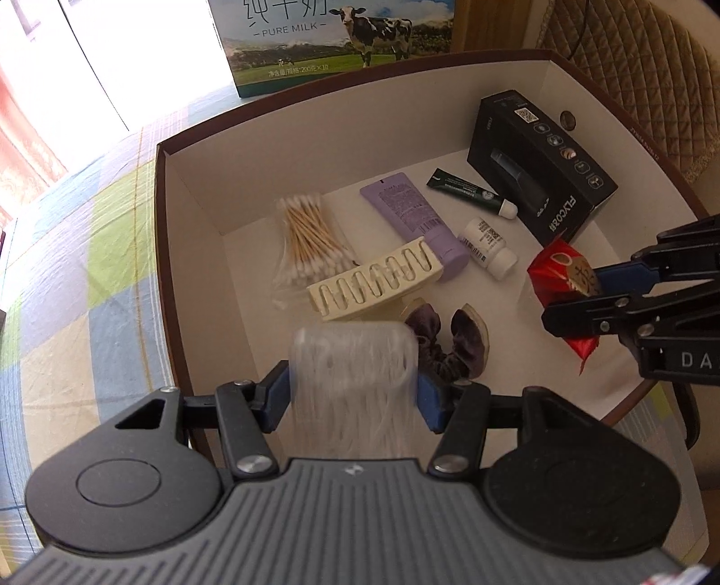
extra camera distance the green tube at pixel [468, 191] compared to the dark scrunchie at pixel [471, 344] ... 3 in
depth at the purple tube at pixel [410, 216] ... 10 in
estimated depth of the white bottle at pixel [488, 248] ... 9 in
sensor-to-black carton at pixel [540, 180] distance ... 9 in
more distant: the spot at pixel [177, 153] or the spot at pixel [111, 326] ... the spot at pixel [111, 326]
